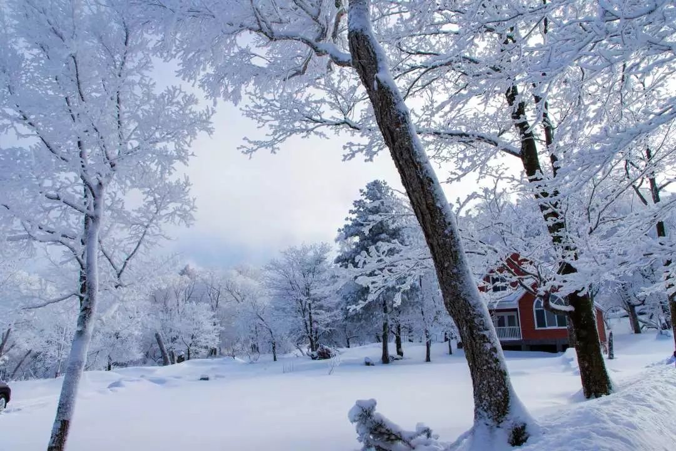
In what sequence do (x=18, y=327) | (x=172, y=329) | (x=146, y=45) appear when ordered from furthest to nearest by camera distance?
(x=172, y=329) > (x=18, y=327) > (x=146, y=45)

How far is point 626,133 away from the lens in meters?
2.66

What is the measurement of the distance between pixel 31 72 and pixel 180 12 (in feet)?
9.68

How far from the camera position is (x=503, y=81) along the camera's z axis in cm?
384

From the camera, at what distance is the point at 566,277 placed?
417cm

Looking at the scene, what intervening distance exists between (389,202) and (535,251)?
98.8 inches

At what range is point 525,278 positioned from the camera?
262 inches

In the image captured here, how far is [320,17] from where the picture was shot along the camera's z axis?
5.56 metres

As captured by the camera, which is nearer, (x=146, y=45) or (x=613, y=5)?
(x=613, y=5)

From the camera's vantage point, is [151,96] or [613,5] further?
[151,96]

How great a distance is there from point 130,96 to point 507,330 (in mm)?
27324

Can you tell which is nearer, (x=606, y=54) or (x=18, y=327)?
(x=606, y=54)

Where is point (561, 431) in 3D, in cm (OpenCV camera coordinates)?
(198, 183, 356)

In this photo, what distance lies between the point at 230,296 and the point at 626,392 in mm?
56158

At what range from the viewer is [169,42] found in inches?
218

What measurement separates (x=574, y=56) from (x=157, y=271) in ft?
27.6

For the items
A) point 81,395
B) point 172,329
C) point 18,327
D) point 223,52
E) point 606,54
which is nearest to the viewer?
point 606,54

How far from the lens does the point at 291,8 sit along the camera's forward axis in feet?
19.1

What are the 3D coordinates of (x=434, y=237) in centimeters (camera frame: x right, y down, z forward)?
(105, 13, 438)

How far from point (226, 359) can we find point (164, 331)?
1266cm

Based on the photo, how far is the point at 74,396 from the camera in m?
6.12

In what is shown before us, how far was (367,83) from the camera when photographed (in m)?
4.79

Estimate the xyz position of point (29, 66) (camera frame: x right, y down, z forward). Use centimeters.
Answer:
(-481, -247, 623)
